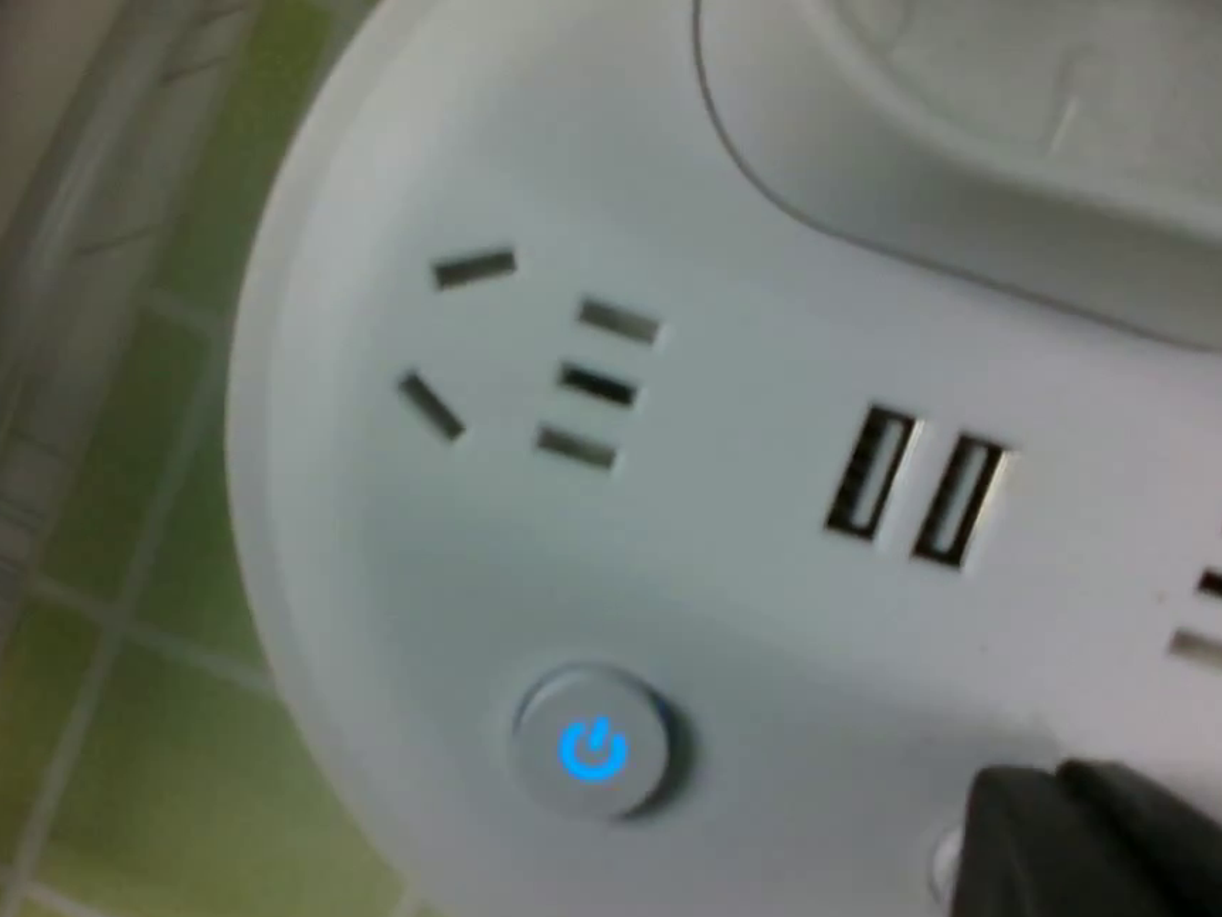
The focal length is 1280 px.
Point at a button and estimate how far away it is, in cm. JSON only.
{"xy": [591, 739], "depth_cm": 12.5}
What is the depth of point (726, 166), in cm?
11.4
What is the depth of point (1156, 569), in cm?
12.1
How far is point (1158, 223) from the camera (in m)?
0.11
